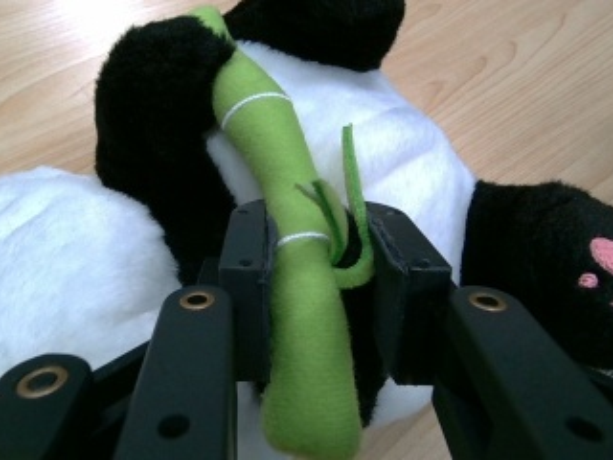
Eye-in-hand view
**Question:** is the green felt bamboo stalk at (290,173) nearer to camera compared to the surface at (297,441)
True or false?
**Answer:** False

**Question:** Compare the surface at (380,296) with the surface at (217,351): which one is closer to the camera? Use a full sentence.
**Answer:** Between the surface at (380,296) and the surface at (217,351), the one closer to the camera is the surface at (217,351).

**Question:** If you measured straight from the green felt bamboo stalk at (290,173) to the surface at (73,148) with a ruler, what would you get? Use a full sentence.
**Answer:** In the real scene, the green felt bamboo stalk at (290,173) and the surface at (73,148) are separated by 0.175 meters, point to point.

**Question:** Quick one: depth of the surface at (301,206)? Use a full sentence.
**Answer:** Along the camera's viewing axis, the surface at (301,206) is 0.100 meters out.

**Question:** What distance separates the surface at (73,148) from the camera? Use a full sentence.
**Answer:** The camera depth at the surface at (73,148) is 0.221 meters.

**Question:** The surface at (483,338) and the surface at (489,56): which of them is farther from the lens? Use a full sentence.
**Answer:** Of the surface at (483,338) and the surface at (489,56), the one farther from the camera is the surface at (489,56).

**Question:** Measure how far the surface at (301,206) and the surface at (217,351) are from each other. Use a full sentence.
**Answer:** The distance separating the surface at (301,206) and the surface at (217,351) is roughly 0.048 meters.

